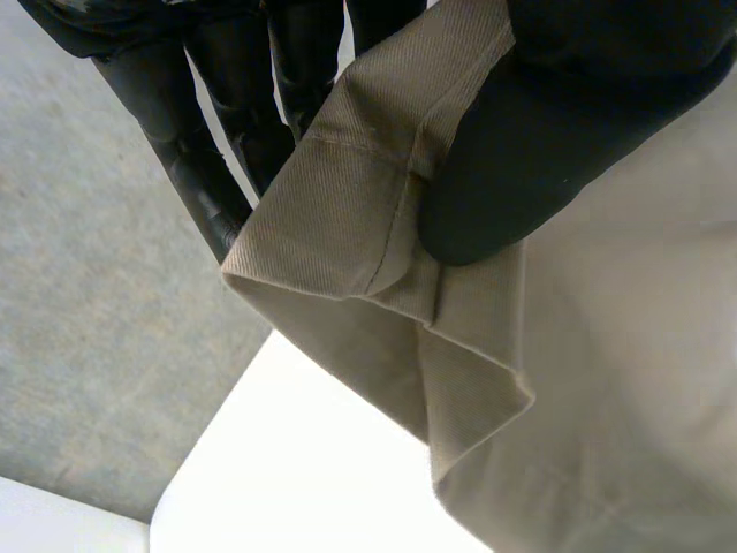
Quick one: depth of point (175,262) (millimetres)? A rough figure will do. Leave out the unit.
651
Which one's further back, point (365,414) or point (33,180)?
point (33,180)
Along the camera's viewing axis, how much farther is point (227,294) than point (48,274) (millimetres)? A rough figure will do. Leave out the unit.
110
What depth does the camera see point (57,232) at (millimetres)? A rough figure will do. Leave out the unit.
581
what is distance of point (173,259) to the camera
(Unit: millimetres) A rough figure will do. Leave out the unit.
649
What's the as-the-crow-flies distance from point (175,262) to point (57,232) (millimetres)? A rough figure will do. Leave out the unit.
148
